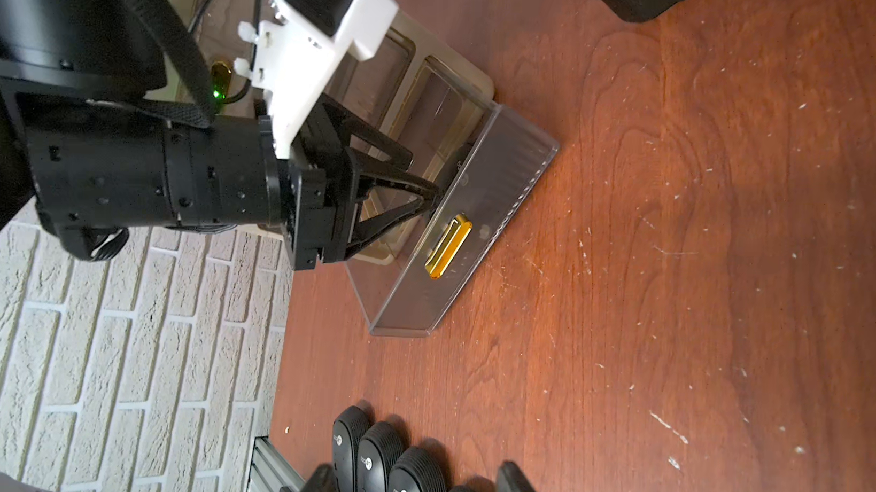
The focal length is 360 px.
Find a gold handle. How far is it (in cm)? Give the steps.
Position in the image: (459, 227)
Edge pixels: (429, 274), (465, 218)
Span in the image = sqrt((465 - 429)**2 + (274 - 218)**2) = 67 px
Actual span ~ 4.9 cm
Depth = focal length * actual span / span in the image = 360 * 4.9 / 67 = 26.3 cm
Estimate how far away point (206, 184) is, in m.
0.184
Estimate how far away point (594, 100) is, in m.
0.240
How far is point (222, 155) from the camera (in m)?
0.184
